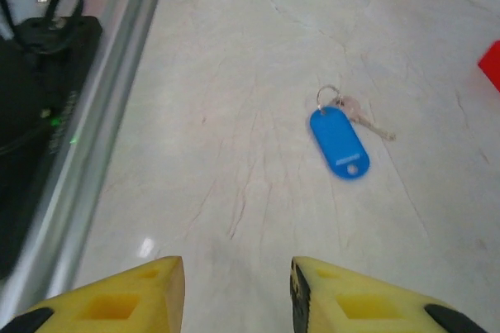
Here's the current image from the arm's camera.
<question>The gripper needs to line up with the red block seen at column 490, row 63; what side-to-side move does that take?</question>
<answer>0.157 meters right.</answer>
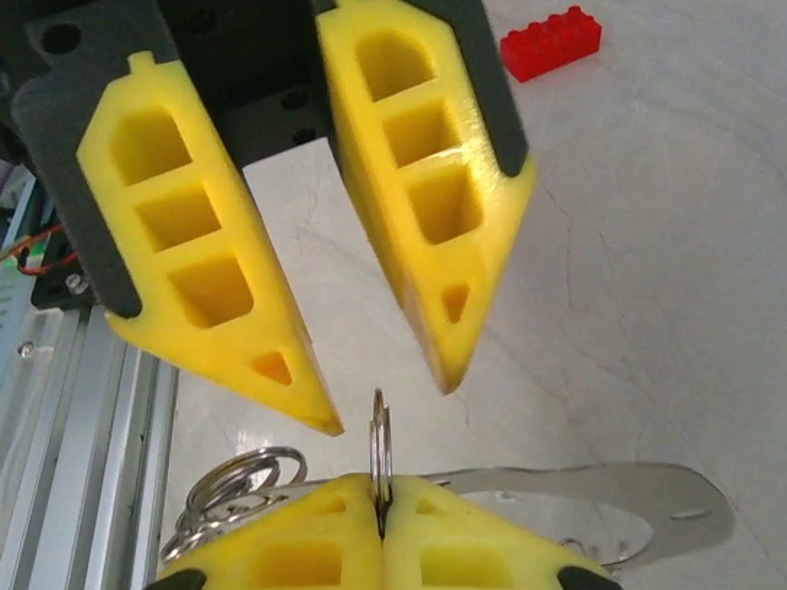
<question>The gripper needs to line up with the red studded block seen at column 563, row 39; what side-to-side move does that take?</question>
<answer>0.129 meters right.</answer>
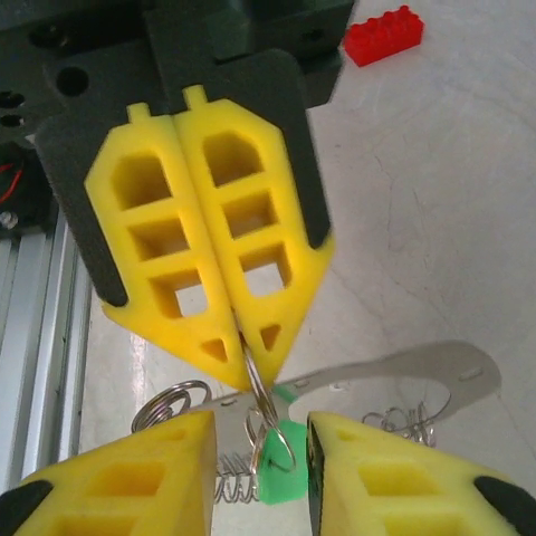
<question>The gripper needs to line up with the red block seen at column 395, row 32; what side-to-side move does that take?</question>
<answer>0.121 meters right.</answer>
